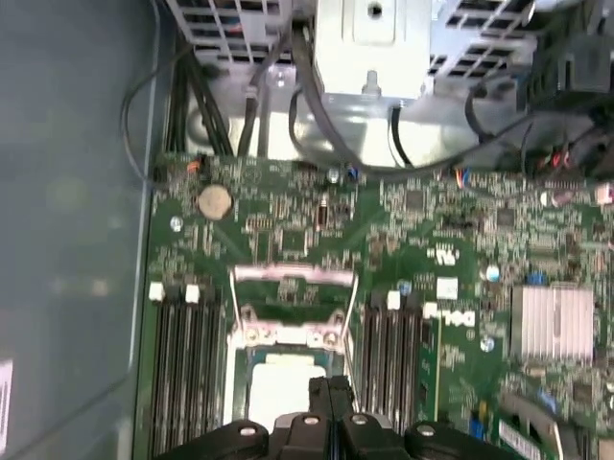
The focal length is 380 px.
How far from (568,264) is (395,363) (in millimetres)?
126

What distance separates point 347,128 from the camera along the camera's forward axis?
254 mm

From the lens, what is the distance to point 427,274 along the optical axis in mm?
235

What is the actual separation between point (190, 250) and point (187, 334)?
51mm

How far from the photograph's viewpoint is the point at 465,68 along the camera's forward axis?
0.775ft

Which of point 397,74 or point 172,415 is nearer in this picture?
point 397,74

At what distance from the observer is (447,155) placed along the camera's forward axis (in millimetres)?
253

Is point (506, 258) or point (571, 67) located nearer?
point (571, 67)

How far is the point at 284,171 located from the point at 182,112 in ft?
0.265

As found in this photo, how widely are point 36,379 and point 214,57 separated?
199 mm

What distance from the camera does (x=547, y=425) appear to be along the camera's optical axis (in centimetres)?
17.2

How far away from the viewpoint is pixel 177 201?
0.768 ft

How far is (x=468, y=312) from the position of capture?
0.768 feet

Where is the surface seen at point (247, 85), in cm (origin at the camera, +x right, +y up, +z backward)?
(-3.8, 10.0, -25.5)

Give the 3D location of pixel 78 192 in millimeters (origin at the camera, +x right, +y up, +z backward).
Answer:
(-96, 18, -160)

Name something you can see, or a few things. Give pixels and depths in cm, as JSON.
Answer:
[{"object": "cpu", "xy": [272, 387], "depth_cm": 22.1}]

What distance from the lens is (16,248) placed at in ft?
0.413

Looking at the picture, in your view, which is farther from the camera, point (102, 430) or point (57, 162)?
point (102, 430)
